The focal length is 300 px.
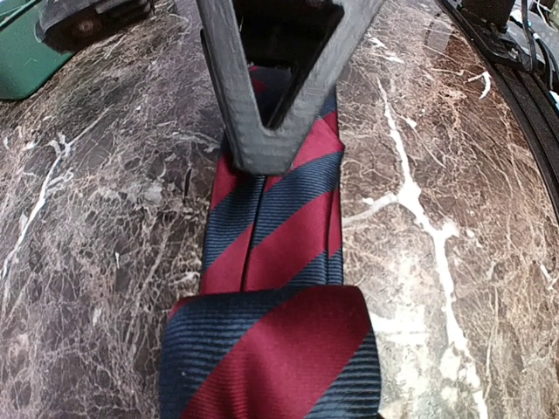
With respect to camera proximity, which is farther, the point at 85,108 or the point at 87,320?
the point at 85,108

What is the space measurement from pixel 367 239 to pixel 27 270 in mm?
183

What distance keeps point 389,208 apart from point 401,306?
4.9 cm

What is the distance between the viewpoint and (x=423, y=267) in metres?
0.124

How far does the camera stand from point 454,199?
0.141 metres

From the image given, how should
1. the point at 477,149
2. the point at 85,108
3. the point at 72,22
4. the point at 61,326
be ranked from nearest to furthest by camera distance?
1. the point at 72,22
2. the point at 61,326
3. the point at 477,149
4. the point at 85,108

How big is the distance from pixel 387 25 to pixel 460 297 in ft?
0.843

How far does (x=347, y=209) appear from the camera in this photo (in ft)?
0.461

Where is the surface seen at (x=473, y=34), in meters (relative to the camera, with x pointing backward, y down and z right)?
(-0.234, -0.191, 0.219)

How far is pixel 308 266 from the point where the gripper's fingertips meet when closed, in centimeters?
4.1

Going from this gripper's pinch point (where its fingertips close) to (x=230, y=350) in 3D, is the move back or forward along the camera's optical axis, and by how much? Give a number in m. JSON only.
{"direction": "back", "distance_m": 0.031}

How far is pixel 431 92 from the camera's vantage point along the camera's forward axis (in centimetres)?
18.6

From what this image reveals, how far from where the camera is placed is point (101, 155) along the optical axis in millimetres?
165

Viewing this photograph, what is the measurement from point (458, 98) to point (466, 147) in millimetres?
54

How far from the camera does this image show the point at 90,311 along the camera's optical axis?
0.386ft

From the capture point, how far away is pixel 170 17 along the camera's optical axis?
0.870 ft

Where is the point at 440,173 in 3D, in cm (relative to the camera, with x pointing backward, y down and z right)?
(-15.0, -2.1, 9.5)

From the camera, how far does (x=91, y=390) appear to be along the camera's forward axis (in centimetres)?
9.9

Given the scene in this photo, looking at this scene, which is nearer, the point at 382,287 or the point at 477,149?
the point at 382,287

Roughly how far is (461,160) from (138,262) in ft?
0.613

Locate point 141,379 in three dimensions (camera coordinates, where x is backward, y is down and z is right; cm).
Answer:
(-10.3, 7.0, -5.5)

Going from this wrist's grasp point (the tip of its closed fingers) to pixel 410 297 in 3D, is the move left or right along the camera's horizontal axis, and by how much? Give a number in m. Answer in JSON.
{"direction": "right", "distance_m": 0.058}

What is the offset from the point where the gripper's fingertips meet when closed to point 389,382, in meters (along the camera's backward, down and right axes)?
(-0.008, 0.015, 0.045)

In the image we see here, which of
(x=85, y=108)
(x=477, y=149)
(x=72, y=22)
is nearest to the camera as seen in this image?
(x=72, y=22)

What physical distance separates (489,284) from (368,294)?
0.214 ft

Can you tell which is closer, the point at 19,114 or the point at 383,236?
the point at 383,236

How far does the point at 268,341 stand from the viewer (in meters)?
0.062
